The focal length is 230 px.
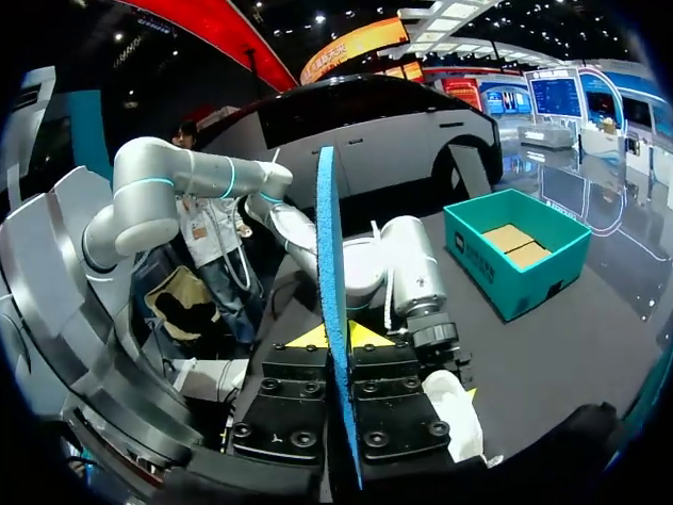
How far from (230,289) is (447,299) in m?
1.29

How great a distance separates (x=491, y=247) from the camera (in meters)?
0.39

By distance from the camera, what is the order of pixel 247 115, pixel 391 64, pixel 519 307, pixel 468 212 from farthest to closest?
pixel 391 64, pixel 247 115, pixel 468 212, pixel 519 307

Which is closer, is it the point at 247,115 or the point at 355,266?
the point at 355,266

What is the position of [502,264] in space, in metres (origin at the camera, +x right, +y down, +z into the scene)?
(0.329, 0.029, 0.363)

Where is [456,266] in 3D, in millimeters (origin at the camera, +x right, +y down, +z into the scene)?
(346, 45, 589)

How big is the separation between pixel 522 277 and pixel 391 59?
250.05 inches

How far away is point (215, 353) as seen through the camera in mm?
1535

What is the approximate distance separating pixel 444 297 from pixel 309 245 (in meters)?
0.31

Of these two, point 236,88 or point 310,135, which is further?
point 236,88

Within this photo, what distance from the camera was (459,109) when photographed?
1995 millimetres

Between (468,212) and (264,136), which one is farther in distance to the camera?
(264,136)

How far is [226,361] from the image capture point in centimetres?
81.1

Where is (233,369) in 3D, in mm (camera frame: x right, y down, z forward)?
(-418, 479, 766)

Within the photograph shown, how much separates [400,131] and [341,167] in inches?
31.51

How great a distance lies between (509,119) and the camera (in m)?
4.25

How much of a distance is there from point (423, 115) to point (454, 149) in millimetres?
1834

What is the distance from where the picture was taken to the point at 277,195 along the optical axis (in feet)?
1.99

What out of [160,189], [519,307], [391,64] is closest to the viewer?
[160,189]

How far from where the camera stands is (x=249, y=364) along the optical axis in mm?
503

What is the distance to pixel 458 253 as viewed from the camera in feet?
1.93

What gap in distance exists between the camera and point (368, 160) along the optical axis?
2.36 meters

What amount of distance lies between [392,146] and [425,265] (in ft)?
7.55
